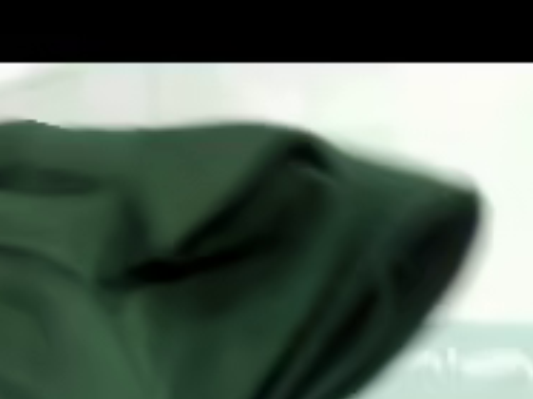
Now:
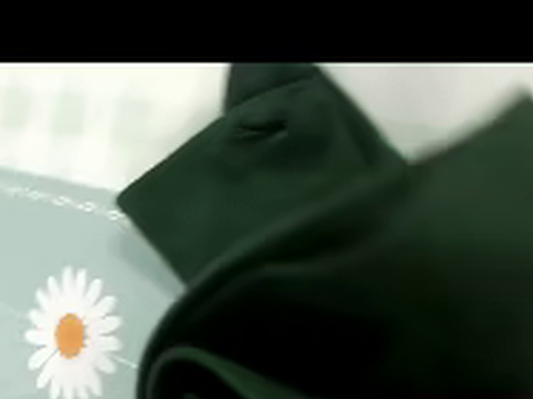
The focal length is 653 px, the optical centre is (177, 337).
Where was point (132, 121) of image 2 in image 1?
out of view
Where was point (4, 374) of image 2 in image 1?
out of view
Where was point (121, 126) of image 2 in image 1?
out of view
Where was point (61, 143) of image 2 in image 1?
out of view
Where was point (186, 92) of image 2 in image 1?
out of view
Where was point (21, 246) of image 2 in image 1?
out of view
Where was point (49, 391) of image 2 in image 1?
out of view
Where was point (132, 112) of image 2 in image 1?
out of view
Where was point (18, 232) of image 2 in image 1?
out of view
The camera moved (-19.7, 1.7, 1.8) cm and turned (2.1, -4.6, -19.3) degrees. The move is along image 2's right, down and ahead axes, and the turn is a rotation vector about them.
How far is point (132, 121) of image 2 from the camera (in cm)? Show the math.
Same point in image 1: out of view, so can't triangulate
Depth ≈ 54.7 cm
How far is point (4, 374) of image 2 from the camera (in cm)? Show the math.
Same point in image 1: out of view, so can't triangulate
Depth ≈ 64.5 cm
